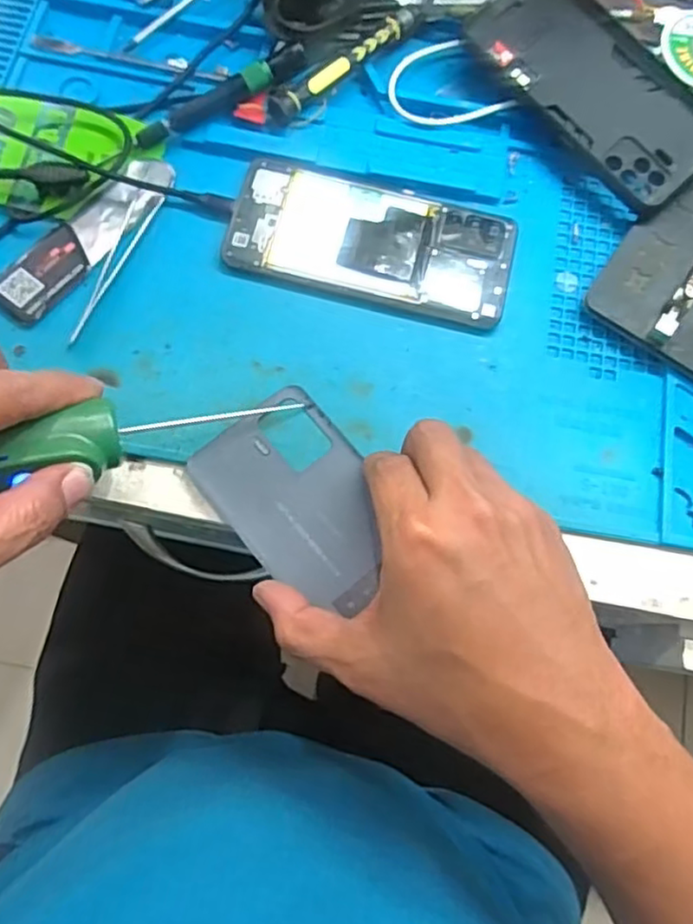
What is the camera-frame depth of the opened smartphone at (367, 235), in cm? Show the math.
Edges: (232, 209), (508, 278)
Actual size across the line of sight ≈ 16.0 cm
Size in pixels = √((508 - 232)² + (278 - 209)²) = 284 px
Focal length ≈ 650 px
Distance = focal length × actual size / size in pixels = 650 × 16.0 / 284 = 36.6 cm
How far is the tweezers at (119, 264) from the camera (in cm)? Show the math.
Edges: (161, 196), (68, 346)
Actual size across the line of sight ≈ 9.5 cm
Size in pixels = √((161 - 68)² + (346 - 196)²) = 176 px
Distance = focal length × actual size / size in pixels = 650 × 9.5 / 176 = 35.1 cm
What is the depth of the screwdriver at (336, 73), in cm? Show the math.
Edges: (268, 117), (417, 8)
Actual size across the line of sight ≈ 10.9 cm
Size in pixels = √((417 - 268)² + (117 - 8)²) = 185 px
Distance = focal length × actual size / size in pixels = 650 × 10.9 / 185 = 38.3 cm
